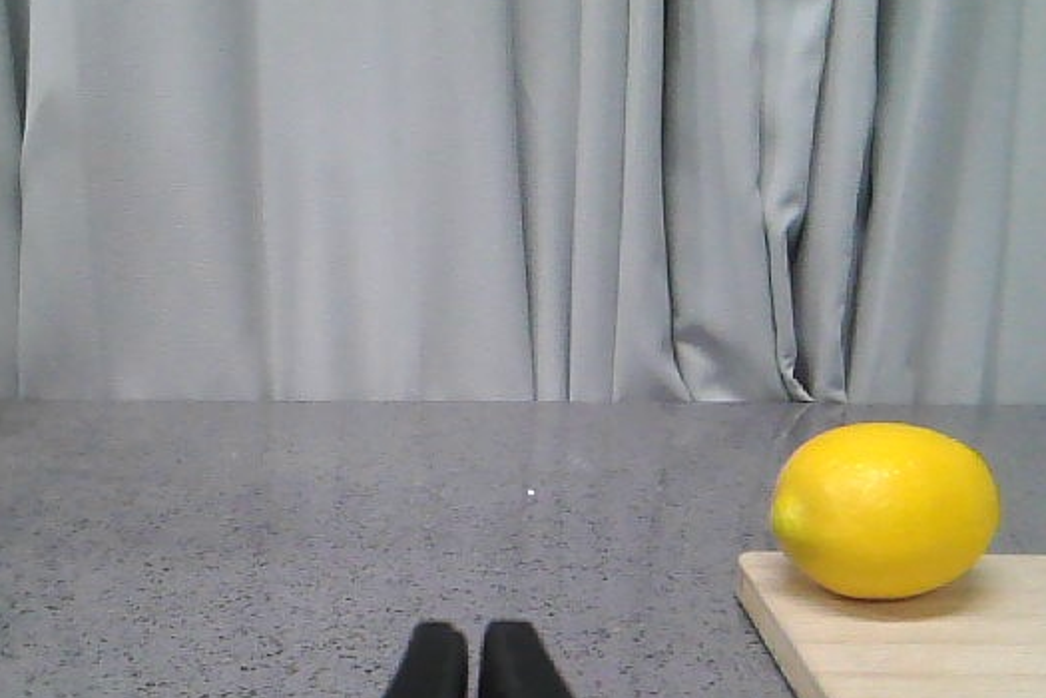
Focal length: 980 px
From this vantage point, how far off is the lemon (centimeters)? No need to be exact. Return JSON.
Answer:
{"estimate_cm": 34}
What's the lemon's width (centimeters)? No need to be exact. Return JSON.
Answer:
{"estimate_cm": 8}
